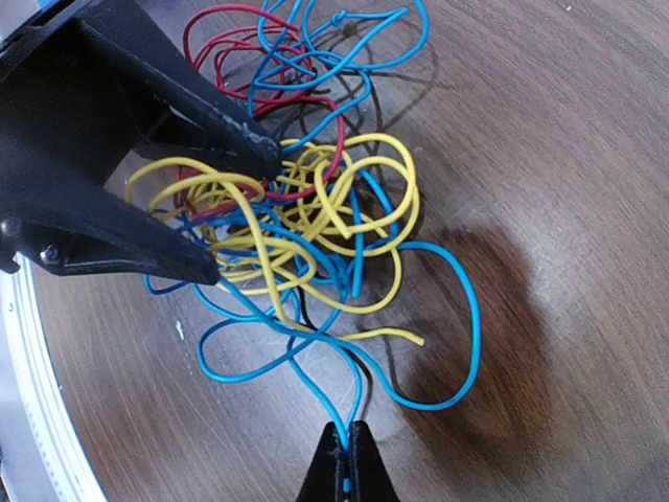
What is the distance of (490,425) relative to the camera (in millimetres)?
99

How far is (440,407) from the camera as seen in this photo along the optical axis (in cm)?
10.4

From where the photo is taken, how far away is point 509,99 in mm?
107

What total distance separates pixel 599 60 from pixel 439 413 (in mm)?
139

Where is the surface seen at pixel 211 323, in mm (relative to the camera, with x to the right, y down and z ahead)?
(-57, 33, 148)

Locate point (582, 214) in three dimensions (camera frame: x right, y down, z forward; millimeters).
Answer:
(77, -11, 94)

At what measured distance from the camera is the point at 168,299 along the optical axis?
0.530 feet

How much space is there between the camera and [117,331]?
7.07 inches

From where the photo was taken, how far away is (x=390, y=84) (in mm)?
126

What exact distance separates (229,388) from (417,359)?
0.08 metres

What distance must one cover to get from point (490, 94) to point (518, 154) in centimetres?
2.5

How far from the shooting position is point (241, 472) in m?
0.14

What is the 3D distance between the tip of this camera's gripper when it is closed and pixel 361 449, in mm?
19

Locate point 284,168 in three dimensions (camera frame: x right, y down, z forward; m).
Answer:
(-0.020, -0.029, 0.125)

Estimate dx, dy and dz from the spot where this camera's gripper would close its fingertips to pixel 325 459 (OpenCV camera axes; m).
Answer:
(-0.005, -0.007, -0.021)

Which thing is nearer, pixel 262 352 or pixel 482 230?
pixel 482 230

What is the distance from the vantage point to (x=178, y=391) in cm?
15.4

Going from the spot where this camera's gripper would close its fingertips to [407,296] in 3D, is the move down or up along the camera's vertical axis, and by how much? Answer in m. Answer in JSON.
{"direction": "up", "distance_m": 0.039}

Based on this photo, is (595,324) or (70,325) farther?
(70,325)

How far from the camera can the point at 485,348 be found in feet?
0.34

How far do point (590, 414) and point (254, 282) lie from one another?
0.13m

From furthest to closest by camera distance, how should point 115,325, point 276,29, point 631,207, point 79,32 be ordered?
point 115,325
point 276,29
point 631,207
point 79,32

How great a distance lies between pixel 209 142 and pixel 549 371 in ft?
0.42

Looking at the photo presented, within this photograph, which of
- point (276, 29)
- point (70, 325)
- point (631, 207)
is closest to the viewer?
point (631, 207)

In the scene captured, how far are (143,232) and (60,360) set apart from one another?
0.831 feet

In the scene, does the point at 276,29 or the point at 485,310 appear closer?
the point at 485,310

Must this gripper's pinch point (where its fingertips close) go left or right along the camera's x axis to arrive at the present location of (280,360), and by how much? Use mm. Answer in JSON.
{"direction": "left", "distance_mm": 23}
